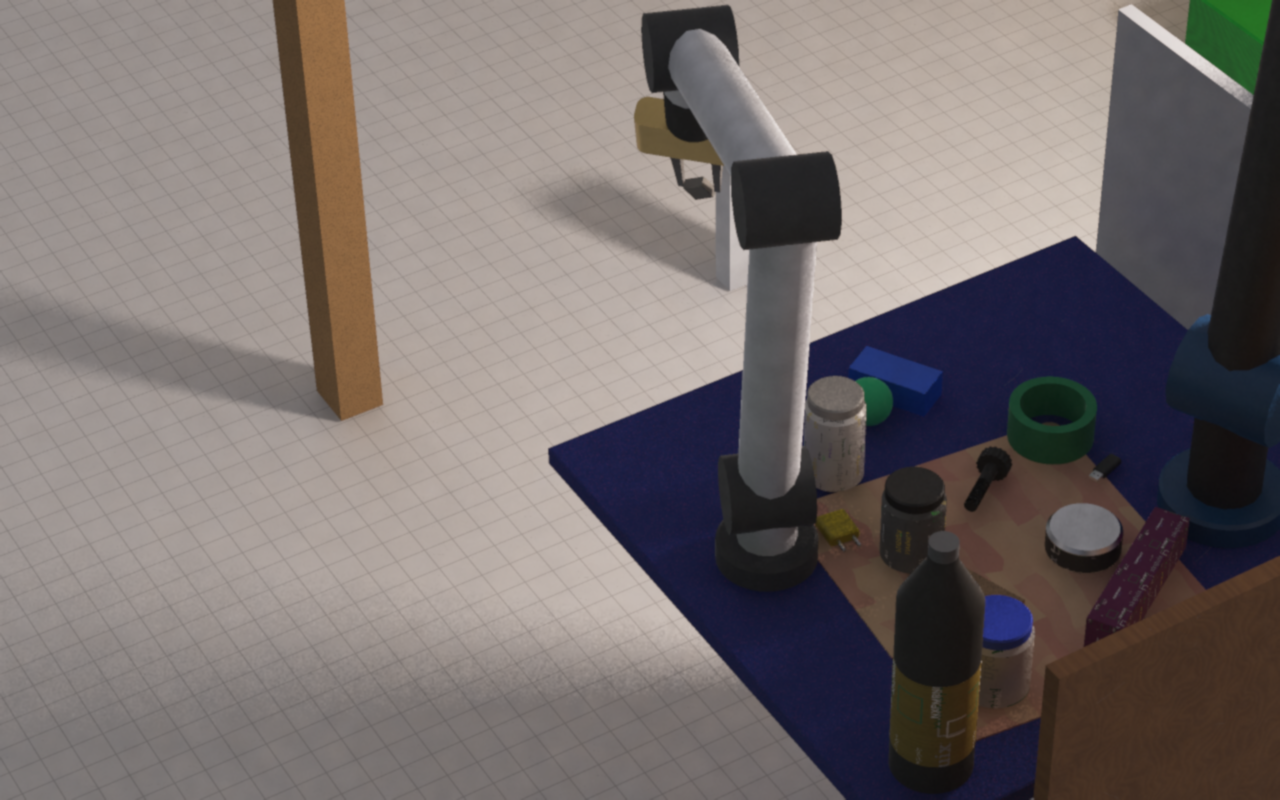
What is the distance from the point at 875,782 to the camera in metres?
3.193

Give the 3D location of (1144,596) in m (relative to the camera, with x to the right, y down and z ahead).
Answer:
(0.542, 0.211, 3.336)

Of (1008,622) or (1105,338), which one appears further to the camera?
(1105,338)

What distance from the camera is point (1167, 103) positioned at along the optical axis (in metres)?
3.696

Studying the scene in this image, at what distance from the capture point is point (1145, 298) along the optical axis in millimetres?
3794

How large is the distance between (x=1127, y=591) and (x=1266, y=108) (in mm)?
541

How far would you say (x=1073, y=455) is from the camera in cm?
355.7

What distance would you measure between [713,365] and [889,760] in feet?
6.059

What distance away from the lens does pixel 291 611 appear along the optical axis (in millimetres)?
4576

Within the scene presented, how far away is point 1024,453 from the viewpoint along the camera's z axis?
3566mm

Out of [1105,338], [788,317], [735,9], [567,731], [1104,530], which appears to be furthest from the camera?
[735,9]

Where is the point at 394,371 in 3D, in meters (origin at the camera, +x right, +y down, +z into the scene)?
(-0.395, -0.046, 4.995)

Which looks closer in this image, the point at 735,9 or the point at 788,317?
the point at 788,317

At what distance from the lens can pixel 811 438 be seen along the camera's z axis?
3.489m

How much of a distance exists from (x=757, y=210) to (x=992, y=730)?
25.19 inches

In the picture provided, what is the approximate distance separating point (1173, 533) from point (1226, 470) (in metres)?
0.092

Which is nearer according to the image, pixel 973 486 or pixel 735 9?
pixel 973 486

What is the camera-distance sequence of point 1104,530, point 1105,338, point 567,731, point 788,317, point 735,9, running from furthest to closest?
1. point 735,9
2. point 567,731
3. point 1105,338
4. point 1104,530
5. point 788,317

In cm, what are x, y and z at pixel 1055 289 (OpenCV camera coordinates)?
(51.0, -13.6, 381.1)

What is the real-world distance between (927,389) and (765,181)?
2.262ft

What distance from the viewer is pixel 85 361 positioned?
503.0cm

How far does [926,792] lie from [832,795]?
1111mm

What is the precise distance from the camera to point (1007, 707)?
3.267m
